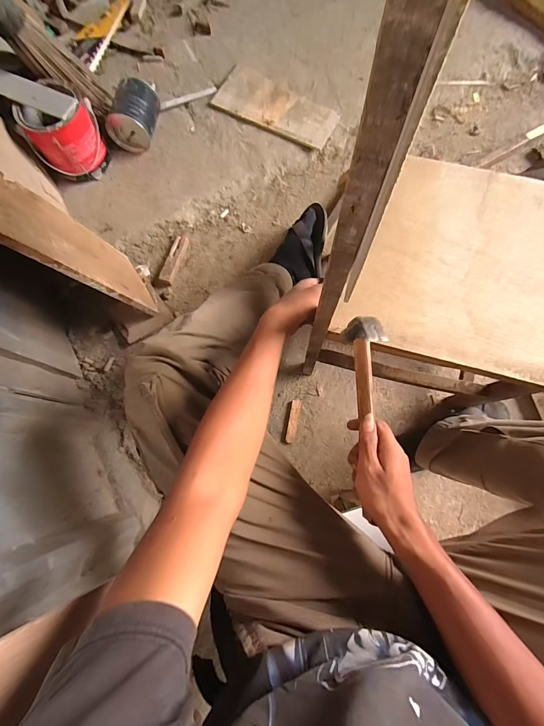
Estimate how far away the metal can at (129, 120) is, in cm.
89.5
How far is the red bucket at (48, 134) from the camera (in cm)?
83.0
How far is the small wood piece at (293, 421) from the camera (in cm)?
79.2
